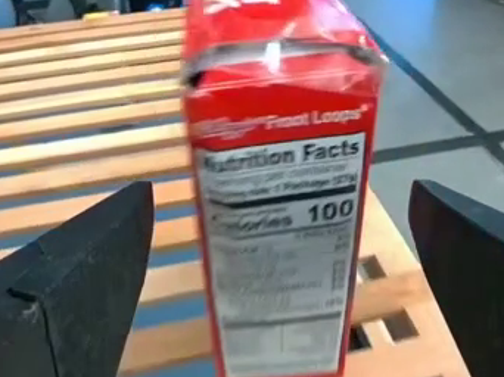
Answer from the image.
1. How far back from the lens is the box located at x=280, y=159? I need it in centimeters. Answer in a sentence.
It's 9.5 centimeters away.
2. Tell me the sideways distance I'd have to cover to line up with the box. I need it in centimeters. Answer in a sentence.
It comes to 0.4 centimeters to the left.
3. In the eye-in-hand camera, how far vertically is the box from the gripper's approach line? I need it in centimeters. Answer in a sentence.
Moving 1.6 centimeters up aligns it.
